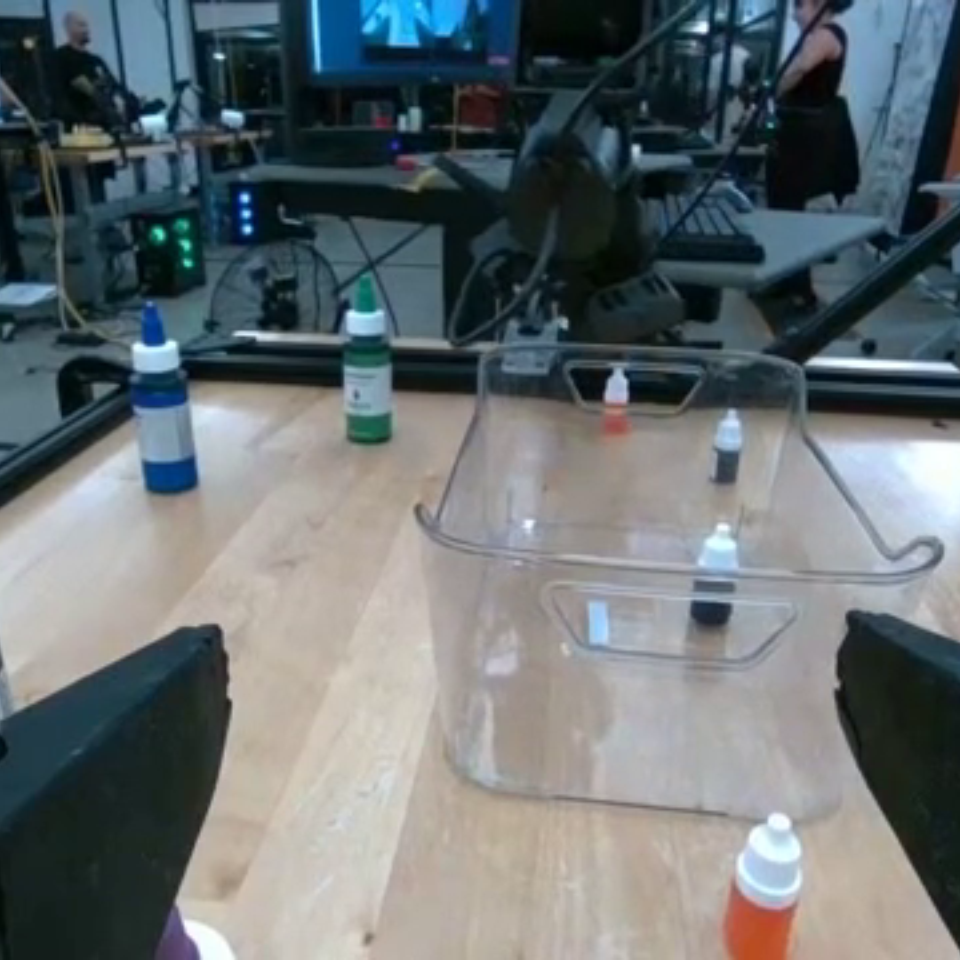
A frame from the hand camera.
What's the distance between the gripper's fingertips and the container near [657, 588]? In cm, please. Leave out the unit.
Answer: 14.9
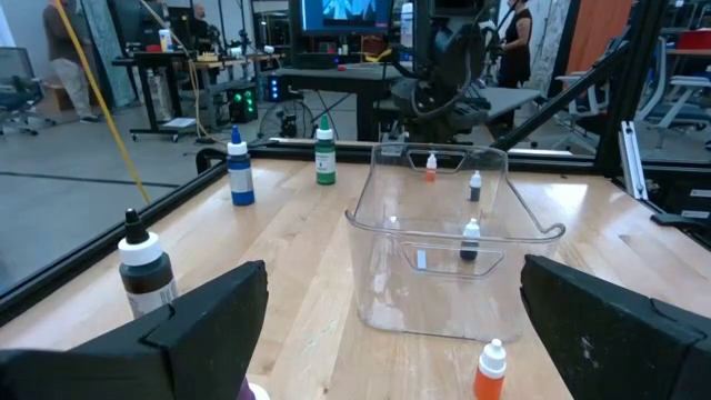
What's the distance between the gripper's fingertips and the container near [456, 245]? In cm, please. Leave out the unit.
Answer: 15.0
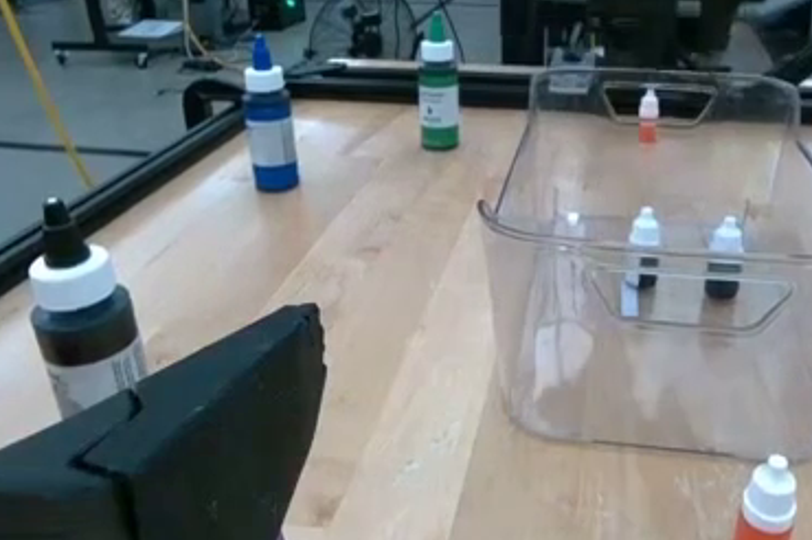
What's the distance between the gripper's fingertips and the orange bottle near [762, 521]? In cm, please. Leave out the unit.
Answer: 17.3
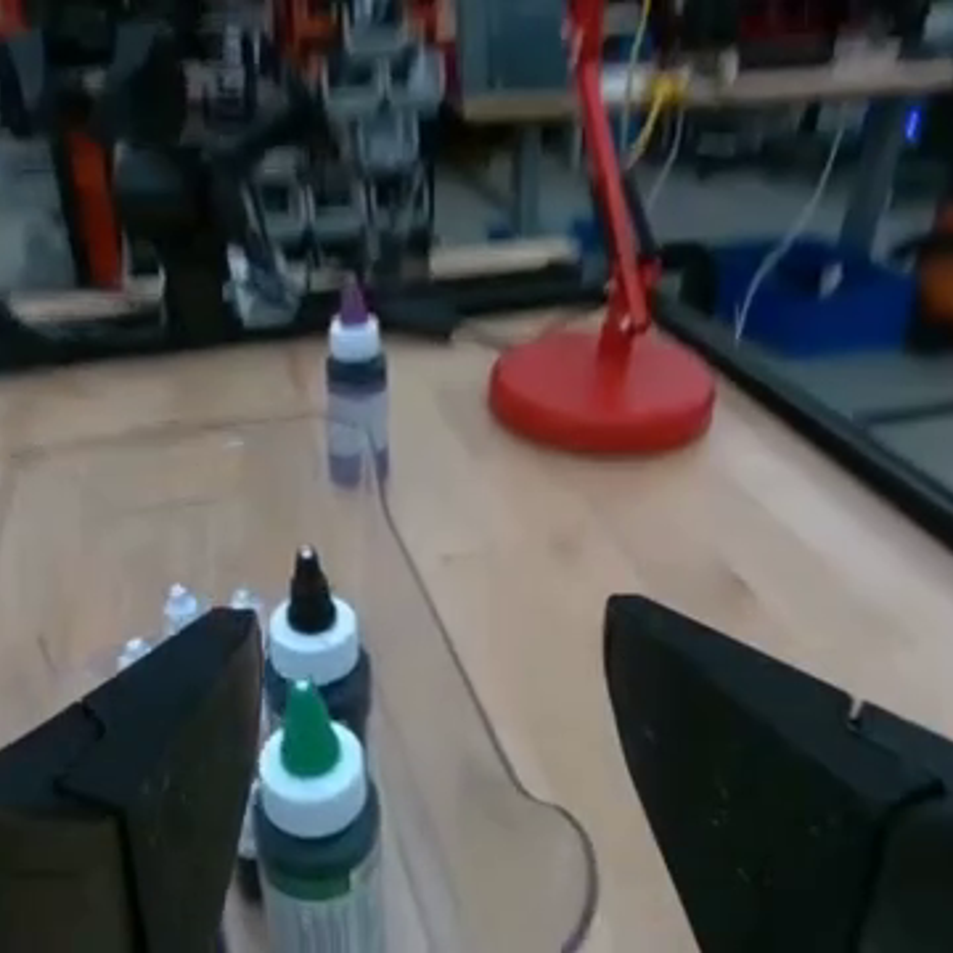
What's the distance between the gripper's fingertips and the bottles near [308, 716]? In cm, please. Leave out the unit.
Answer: 12.0
